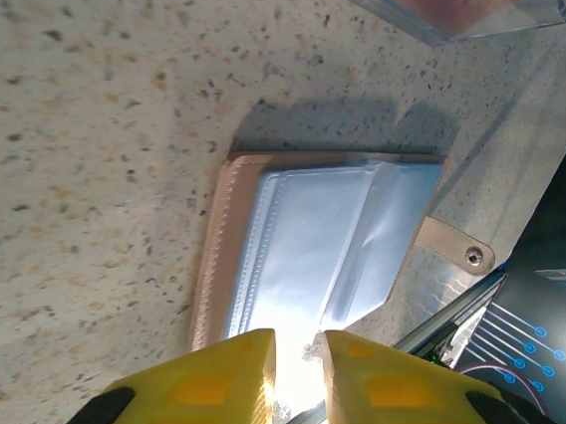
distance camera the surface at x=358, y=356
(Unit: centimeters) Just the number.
7.4
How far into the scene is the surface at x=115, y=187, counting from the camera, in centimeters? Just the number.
9.7
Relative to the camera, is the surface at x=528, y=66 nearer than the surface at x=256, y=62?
no
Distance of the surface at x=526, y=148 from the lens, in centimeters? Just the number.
36.3
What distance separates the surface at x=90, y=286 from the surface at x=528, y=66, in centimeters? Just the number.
29.6
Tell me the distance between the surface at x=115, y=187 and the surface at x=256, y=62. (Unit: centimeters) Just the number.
5.1
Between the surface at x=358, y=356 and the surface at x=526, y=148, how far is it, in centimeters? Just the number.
37.4
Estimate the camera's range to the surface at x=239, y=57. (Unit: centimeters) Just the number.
10.3
